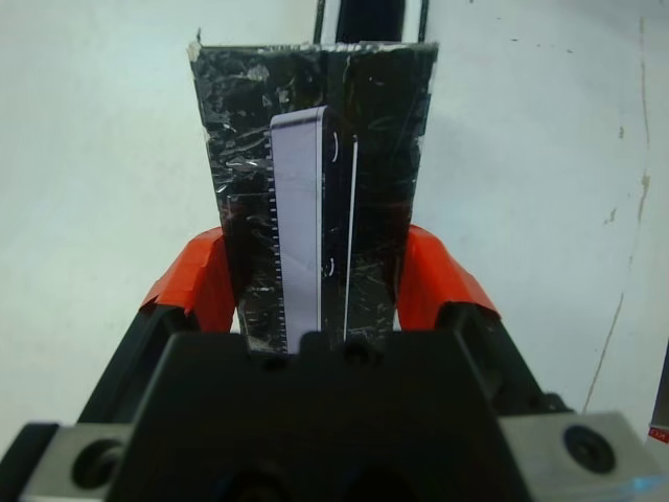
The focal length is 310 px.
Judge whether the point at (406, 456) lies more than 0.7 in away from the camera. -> Yes.
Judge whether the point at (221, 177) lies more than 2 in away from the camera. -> Yes.
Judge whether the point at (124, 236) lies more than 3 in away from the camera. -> Yes.
